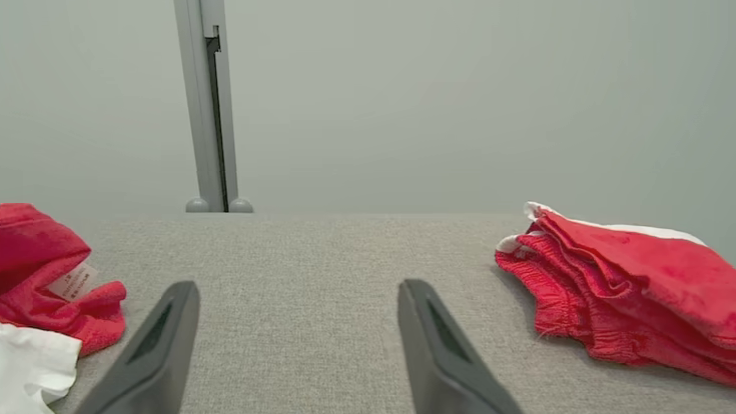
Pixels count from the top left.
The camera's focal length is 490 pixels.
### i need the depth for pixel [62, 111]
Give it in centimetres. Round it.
Roughly 69 centimetres.

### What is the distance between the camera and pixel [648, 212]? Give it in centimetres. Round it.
Its depth is about 88 centimetres.

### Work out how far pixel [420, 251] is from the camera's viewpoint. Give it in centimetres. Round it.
The depth is 40 centimetres.

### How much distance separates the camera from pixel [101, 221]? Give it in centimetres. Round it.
42 centimetres or so.

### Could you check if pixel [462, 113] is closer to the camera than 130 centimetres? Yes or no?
Yes.

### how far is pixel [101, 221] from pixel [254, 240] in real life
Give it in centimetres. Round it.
~15 centimetres

